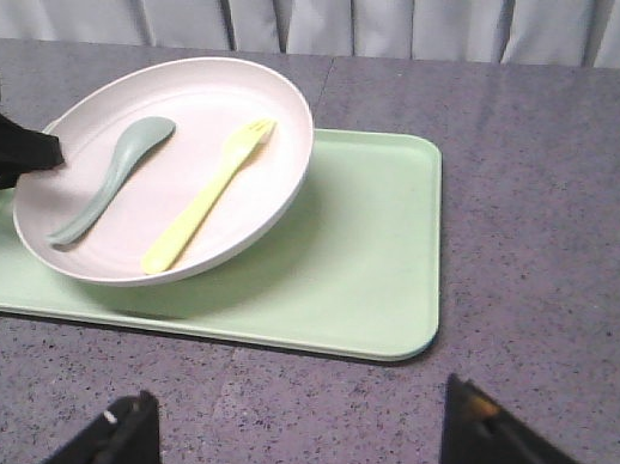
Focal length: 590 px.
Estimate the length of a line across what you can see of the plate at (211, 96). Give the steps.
Physical size ≈ 22.3 cm
Opposite edges: (24, 244), (307, 102)
Apparent size = √((307 - 24)² + (244 - 102)²) = 317 px
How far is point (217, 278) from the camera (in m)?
0.429
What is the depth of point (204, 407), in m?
0.354
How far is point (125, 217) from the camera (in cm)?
46.3
